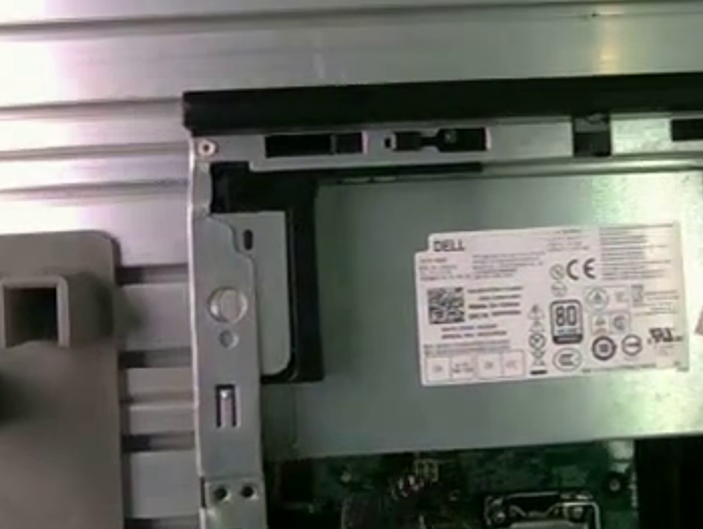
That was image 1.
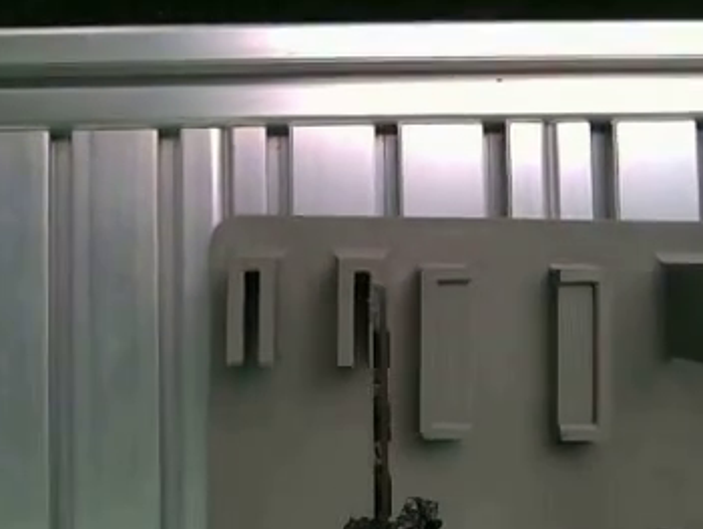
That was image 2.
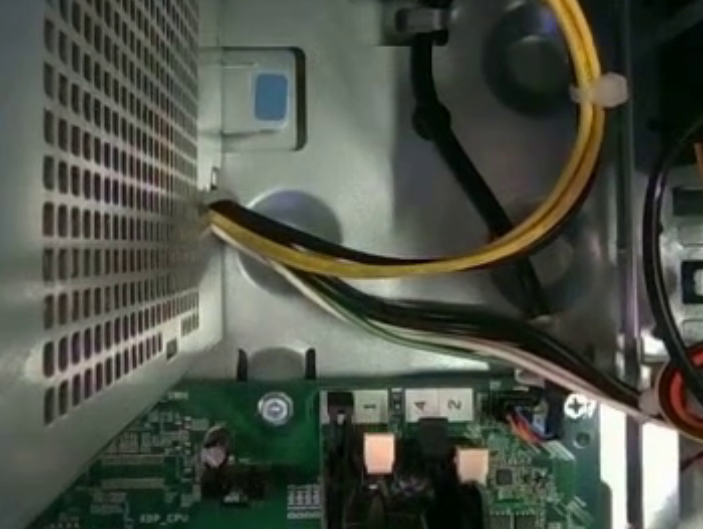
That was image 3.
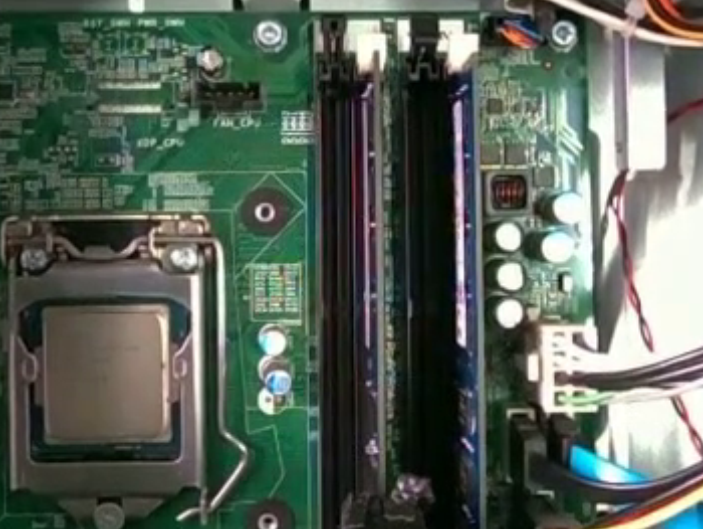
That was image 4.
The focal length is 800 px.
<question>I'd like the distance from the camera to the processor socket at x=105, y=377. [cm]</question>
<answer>18.7 cm</answer>
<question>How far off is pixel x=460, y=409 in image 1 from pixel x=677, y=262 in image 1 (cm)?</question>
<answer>7.5 cm</answer>
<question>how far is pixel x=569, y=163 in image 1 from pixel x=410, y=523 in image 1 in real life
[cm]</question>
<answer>11.3 cm</answer>
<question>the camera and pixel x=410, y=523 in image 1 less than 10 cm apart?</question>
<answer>nope</answer>
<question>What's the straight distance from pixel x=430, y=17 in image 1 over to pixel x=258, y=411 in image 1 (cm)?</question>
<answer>24.2 cm</answer>
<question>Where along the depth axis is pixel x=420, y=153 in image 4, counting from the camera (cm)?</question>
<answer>18.8 cm</answer>
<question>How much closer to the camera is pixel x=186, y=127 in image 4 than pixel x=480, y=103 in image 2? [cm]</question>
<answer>9.7 cm</answer>
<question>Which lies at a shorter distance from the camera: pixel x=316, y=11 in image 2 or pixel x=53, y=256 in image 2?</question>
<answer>pixel x=53, y=256 in image 2</answer>
